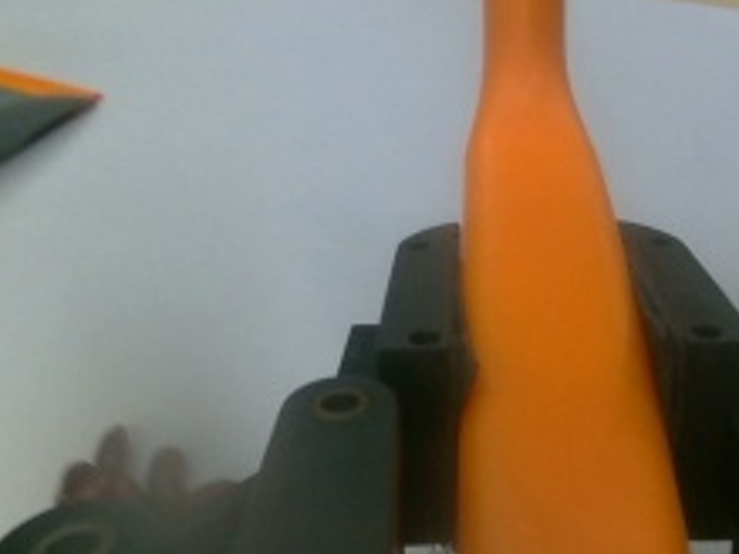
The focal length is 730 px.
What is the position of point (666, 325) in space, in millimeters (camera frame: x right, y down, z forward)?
(33, 5, 77)

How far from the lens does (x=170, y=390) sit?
0.653 ft

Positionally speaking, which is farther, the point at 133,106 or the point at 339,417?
the point at 133,106

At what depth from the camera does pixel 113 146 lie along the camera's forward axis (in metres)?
0.29

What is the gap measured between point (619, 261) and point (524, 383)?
0.02m

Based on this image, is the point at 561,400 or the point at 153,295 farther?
the point at 153,295

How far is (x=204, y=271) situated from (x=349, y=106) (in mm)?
92

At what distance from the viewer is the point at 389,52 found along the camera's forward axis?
304mm

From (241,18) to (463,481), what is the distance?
1.036 feet

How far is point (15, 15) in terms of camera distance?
39.5cm

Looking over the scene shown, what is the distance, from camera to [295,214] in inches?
9.48

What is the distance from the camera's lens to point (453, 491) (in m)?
0.08

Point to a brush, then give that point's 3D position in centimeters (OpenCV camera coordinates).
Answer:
[548,329], at (2.0, 0.6, 8.1)

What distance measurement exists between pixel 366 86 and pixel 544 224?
0.711ft

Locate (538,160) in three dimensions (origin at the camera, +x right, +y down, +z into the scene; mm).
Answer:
(20, -14, 86)

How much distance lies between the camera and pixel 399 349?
78mm

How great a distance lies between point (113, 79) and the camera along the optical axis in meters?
0.33

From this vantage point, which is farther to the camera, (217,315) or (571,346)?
(217,315)
